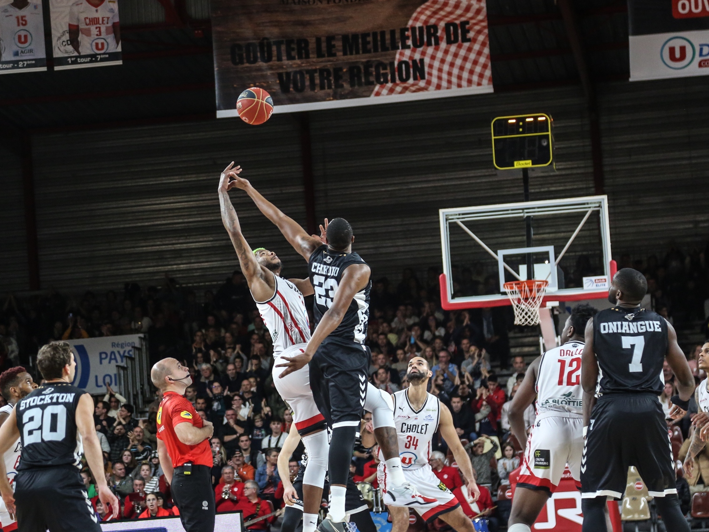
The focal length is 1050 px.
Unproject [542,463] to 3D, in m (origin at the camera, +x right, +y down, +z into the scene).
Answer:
(1.49, 1.57, 8.36)

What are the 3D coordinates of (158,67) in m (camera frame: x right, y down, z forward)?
(-4.54, -4.58, 24.19)

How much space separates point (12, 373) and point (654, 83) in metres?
19.5

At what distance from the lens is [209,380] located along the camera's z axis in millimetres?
20744

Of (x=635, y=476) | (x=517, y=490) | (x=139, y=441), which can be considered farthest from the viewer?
(x=139, y=441)

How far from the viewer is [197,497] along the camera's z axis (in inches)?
369

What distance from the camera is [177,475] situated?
9427 millimetres

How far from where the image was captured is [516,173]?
83.9ft

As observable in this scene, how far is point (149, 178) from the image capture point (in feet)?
88.6

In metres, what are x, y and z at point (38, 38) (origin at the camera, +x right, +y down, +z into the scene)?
(-5.41, -3.89, 17.88)

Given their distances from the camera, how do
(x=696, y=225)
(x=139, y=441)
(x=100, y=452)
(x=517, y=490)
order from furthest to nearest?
(x=696, y=225)
(x=139, y=441)
(x=517, y=490)
(x=100, y=452)

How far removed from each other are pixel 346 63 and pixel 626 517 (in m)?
8.51

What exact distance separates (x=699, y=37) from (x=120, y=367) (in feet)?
45.6

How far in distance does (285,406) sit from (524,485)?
39.9 ft

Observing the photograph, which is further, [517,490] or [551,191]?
[551,191]

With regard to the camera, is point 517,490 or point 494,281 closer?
point 517,490

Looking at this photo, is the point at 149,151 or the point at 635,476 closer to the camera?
the point at 635,476

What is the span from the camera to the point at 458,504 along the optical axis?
1073 cm

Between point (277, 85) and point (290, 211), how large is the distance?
29.7ft

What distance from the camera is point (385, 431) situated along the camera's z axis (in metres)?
9.13

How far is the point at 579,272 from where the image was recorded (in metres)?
17.7

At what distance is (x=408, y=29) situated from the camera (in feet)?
57.9

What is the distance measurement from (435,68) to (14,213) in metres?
14.3
